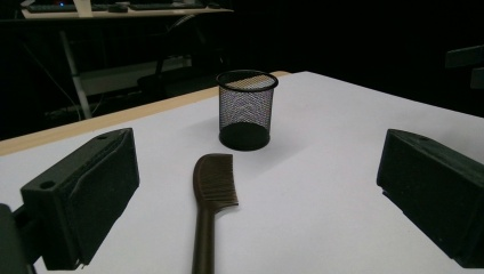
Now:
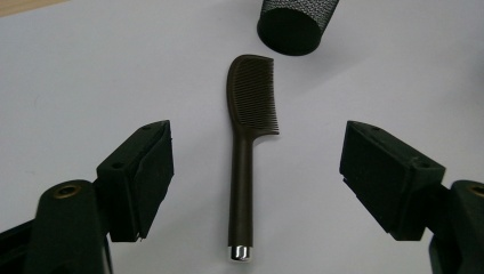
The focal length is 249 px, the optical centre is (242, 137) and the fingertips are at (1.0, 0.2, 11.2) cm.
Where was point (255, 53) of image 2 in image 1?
[217, 152]
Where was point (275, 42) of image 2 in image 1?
[233, 144]
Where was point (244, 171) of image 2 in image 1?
[205, 234]
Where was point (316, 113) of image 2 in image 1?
[273, 187]
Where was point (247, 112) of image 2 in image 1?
[210, 191]
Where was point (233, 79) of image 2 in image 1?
[198, 170]
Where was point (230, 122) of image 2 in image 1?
[195, 202]
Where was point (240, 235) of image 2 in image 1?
out of view
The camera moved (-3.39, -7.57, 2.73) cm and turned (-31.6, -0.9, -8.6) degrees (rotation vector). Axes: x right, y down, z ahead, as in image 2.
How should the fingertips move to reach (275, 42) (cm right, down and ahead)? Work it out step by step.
Match in image 1: (233, 144)
Lens distortion: small
Without the rotation = (233, 144) rotated by (31.6, 0.9, 8.6) degrees = (246, -8)
Disparity in y = -8 - 42 = -50 px
Pixels from centre = -8 - 137 = -145 px
Depth = (focal length * move down - pixels from centre * move ahead) / disparity = (249 * (-7.57) - (-145) * 2.73) / (-50) = (-1884.93 - (-395.85)) / (-50) = -1489.08 / (-50) = 29.8 cm
Right of the camera = (x - centre x) * depth / focal length = (275 - 242) * 29.8 / 249 = 3.9 cm
Down from the camera = (y - centre y) * depth / focal length = (42 - 137) * 29.8 / 249 = -11.4 cm
From the fingertips = (right, down, depth) - fingertips = (3.9, -11.4, 29.8) - (1.0, 0.2, 11.2) = (2.9, -11.6, 18.6) cm
If I closed now, would that point be between the fingertips? no
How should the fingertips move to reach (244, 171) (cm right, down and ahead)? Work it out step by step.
Match in image 1: (205, 234)
Lens distortion: small
Without the rotation = (205, 234) rotated by (31.6, 0.9, 8.6) degrees = (208, 86)
Disparity in y = 86 - 171 = -85 px
Pixels from centre = 86 - 137 = -51 px
Depth = (focal length * move down - pixels from centre * move ahead) / disparity = (249 * (-7.57) - (-51) * 2.73) / (-85) = (-1884.93 - (-139.23)) / (-85) = -1745.7 / (-85) = 20.5 cm
Right of the camera = (x - centre x) * depth / focal length = (244 - 242) * 20.5 / 249 = 0.2 cm
Down from the camera = (y - centre y) * depth / focal length = (171 - 137) * 20.5 / 249 = 2.8 cm
From the fingertips = (right, down, depth) - fingertips = (0.2, 2.8, 20.5) - (1.0, 0.2, 11.2) = (-0.8, 2.6, 9.3) cm
If I closed now, would that point be between the fingertips? no
